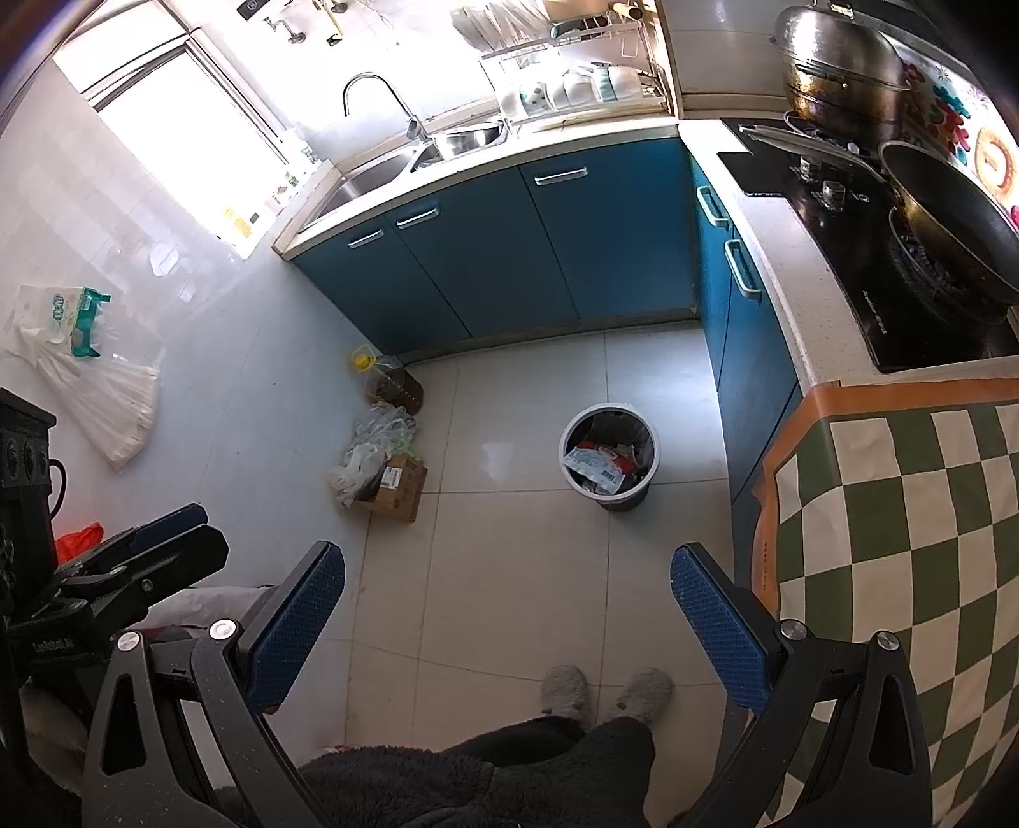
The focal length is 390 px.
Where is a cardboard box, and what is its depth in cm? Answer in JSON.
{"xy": [401, 484], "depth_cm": 125.3}
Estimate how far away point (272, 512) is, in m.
0.984
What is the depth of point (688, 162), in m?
0.695
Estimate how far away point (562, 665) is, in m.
0.937
